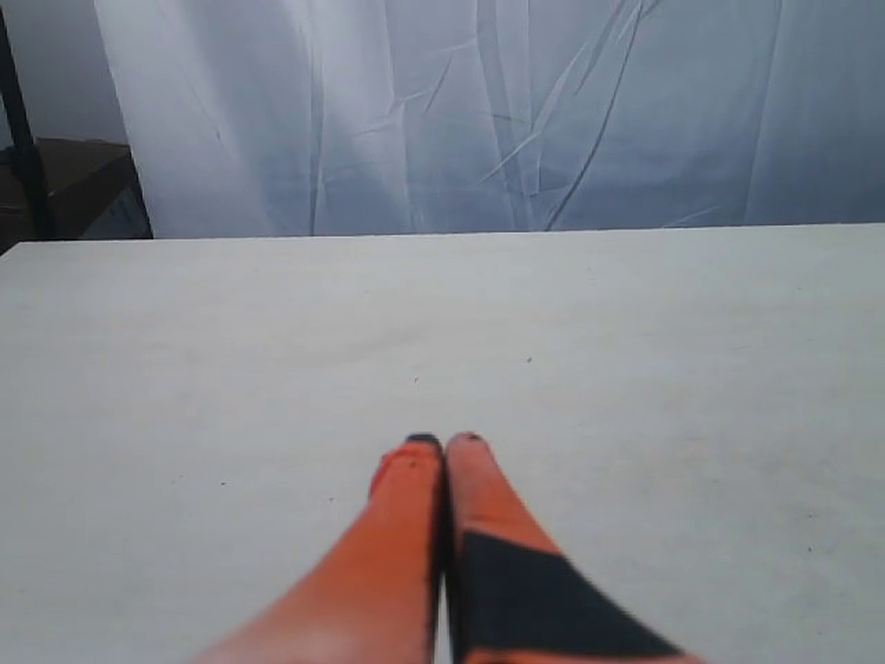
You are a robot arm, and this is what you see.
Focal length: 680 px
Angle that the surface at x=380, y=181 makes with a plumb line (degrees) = 2°
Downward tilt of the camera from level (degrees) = 31°
